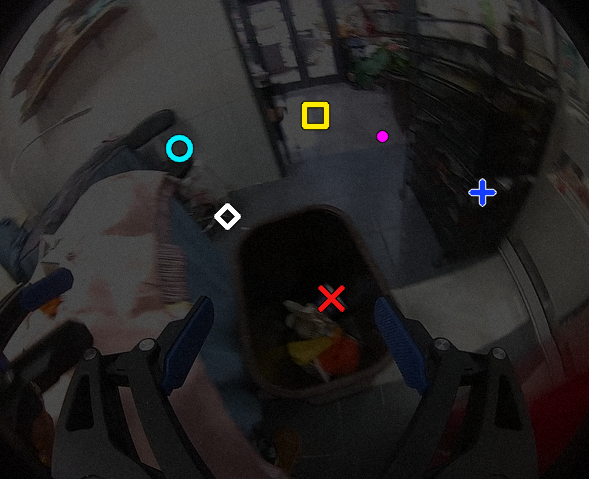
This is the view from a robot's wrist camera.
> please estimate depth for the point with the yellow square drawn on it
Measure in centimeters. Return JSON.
{"answer_cm": 246}
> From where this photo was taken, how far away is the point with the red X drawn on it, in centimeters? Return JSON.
{"answer_cm": 53}
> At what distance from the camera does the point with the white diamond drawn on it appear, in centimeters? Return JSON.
{"answer_cm": 128}
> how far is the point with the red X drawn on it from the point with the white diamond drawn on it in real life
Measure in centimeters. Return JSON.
{"answer_cm": 93}
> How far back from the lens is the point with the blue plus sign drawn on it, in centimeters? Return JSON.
{"answer_cm": 51}
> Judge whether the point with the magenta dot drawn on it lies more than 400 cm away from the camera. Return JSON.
{"answer": false}
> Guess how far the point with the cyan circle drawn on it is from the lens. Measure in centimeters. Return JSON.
{"answer_cm": 118}
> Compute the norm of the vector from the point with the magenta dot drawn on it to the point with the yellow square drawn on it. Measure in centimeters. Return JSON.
{"answer_cm": 102}
